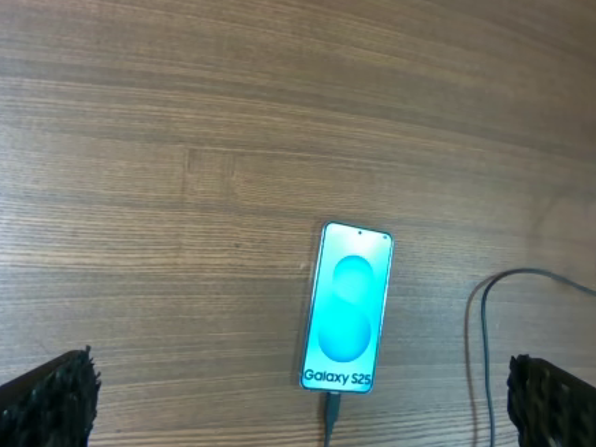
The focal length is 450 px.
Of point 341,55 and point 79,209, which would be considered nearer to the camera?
point 79,209

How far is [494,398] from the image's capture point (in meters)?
0.451

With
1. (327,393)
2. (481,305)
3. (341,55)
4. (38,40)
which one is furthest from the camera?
(481,305)

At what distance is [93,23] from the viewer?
34.7 centimetres

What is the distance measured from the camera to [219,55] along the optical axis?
1.241 ft

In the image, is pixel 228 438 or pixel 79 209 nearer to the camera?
pixel 79 209

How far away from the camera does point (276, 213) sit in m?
0.386

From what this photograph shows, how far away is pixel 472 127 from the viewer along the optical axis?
0.463 metres

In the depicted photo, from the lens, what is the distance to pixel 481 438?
1.451 feet

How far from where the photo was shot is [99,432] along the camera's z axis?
0.330 m

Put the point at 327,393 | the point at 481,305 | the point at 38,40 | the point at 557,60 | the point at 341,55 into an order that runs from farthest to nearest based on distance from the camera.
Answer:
the point at 557,60, the point at 481,305, the point at 341,55, the point at 327,393, the point at 38,40

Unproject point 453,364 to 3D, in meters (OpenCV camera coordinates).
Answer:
(0.155, 0.140, 0.436)

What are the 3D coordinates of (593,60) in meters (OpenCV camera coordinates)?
(0.368, -0.202, 0.534)

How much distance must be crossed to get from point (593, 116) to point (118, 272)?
56.0cm

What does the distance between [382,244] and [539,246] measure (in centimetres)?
20.6

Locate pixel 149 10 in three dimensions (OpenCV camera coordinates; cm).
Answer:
(-12.1, -17.4, 36.2)

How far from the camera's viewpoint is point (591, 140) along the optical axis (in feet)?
1.717

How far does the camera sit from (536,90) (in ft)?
1.634

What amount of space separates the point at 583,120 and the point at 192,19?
0.461 meters

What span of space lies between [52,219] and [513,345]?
1.479ft

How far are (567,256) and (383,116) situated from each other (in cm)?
27.7

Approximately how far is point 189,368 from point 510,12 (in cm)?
50.2
